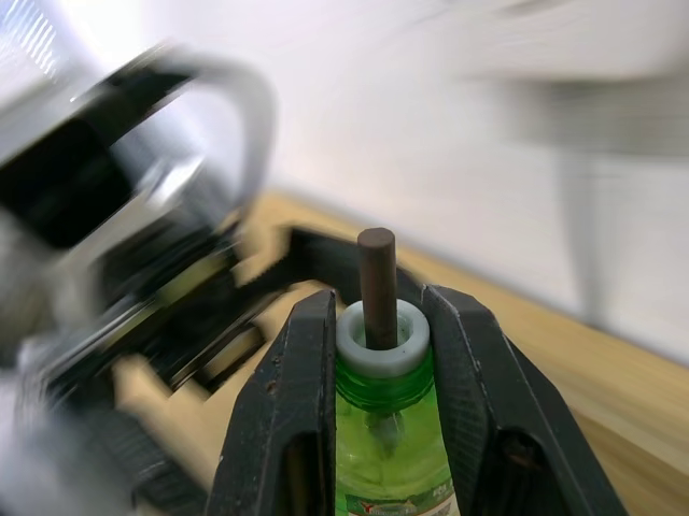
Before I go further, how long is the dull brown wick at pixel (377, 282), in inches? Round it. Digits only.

1

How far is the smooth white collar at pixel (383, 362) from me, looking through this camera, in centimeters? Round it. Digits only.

8

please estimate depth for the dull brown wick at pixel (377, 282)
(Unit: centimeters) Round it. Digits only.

8

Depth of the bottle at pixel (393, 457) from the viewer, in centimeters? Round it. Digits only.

9

